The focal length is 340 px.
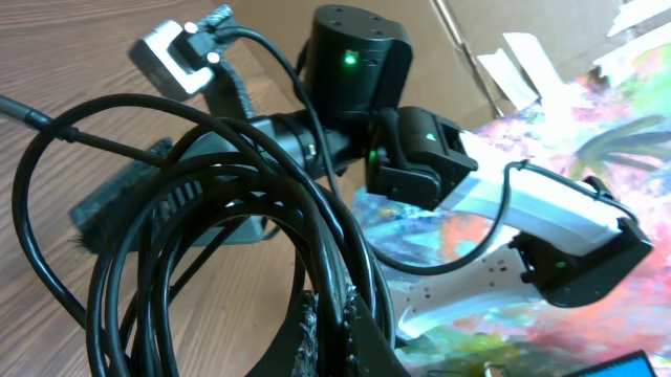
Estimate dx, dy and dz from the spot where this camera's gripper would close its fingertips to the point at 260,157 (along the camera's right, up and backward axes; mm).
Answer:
(-27, 45, -32)

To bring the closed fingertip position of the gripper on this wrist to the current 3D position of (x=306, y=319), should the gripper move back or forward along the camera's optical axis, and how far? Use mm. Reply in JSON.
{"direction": "back", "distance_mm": 19}

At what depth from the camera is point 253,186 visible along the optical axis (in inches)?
4.90

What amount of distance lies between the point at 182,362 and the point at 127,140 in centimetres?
29.3

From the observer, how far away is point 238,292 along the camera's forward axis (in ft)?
1.643

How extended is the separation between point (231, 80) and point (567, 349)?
1.692 metres

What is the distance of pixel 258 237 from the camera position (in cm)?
18.6

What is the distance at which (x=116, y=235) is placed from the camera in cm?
12.9

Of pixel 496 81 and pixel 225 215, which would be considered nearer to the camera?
pixel 225 215

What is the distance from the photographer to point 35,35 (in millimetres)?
416

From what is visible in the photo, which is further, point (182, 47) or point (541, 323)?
point (541, 323)

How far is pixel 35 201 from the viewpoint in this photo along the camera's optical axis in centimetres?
33.9

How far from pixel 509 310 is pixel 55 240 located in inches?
54.85

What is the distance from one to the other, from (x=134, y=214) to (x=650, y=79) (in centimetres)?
110.1

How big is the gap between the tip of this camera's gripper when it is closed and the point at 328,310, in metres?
0.009

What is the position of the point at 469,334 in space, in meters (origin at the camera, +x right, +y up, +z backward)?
(0.545, -0.599, -1.393)

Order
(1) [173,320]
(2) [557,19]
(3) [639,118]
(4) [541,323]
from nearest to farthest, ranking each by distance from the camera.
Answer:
(1) [173,320], (2) [557,19], (3) [639,118], (4) [541,323]

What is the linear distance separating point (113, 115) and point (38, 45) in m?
0.109

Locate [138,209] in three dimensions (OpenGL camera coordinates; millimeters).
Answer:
(-77, -8, -132)

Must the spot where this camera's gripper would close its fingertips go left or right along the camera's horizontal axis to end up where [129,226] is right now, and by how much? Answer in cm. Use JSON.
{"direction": "left", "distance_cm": 7.9}

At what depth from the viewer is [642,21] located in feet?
2.429

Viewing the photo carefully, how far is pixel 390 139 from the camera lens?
262 mm

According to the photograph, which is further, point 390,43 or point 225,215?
point 390,43

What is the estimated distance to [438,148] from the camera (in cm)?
26.4

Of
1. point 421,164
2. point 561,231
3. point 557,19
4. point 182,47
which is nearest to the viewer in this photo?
point 182,47

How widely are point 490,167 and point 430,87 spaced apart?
645 mm

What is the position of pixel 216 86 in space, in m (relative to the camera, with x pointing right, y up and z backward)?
(-0.076, 0.065, -0.215)
